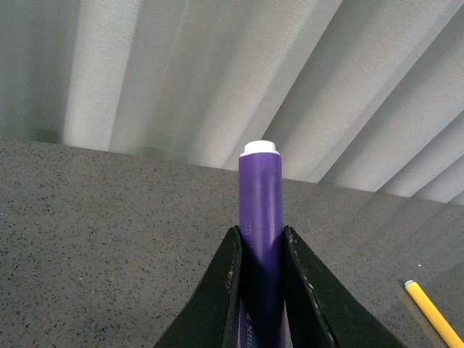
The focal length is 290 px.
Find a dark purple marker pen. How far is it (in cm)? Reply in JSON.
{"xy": [259, 163], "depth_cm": 9.3}
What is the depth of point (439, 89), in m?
0.446
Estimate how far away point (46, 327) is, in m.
0.186
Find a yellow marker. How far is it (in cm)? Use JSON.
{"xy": [428, 307], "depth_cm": 36.6}
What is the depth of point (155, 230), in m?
0.282
